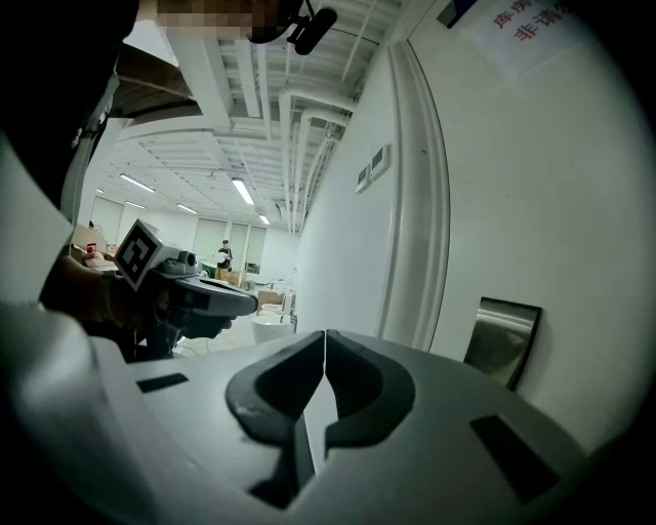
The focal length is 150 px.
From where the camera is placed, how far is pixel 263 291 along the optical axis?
3030 millimetres

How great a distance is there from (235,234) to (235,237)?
0.09 m

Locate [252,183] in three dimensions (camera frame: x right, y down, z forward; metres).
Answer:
(-1.431, -1.418, 2.612)

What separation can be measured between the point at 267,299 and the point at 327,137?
9.664 feet

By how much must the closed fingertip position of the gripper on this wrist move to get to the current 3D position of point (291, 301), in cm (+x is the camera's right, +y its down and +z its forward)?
(-69.6, 81.3, 278.5)

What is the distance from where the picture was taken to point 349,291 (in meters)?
0.53

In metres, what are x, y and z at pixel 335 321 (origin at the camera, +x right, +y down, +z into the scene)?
(0.032, 0.261, 0.601)

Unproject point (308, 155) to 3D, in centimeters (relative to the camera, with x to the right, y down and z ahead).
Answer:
(-24.3, -125.2, 168.7)

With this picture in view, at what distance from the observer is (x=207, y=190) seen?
2.92 metres

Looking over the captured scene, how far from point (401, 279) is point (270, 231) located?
177.90 inches

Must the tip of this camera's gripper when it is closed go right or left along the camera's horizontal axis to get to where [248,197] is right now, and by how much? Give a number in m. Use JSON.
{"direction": "left", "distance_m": 1.709}

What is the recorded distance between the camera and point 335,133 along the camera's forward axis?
1.10 meters

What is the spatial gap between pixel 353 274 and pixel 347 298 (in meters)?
0.09

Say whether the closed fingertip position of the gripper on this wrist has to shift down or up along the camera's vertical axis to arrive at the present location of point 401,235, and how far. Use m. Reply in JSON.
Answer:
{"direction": "up", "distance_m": 0.094}

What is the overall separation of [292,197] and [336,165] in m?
1.72

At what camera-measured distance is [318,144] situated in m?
1.48

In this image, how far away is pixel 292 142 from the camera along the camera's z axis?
52.81 inches

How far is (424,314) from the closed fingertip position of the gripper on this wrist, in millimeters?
194

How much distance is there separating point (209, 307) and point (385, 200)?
0.42 meters

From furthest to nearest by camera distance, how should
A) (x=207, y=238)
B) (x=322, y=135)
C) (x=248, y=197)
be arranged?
(x=207, y=238) > (x=248, y=197) > (x=322, y=135)

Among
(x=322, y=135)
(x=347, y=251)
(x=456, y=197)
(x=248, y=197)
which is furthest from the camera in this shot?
(x=248, y=197)

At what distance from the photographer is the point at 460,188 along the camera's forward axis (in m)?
0.18

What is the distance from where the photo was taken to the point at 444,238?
0.20m

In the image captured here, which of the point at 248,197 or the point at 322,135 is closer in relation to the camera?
the point at 322,135

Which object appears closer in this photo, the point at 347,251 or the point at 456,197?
the point at 456,197

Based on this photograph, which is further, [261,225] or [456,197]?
[261,225]

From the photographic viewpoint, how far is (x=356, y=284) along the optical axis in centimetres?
47.7
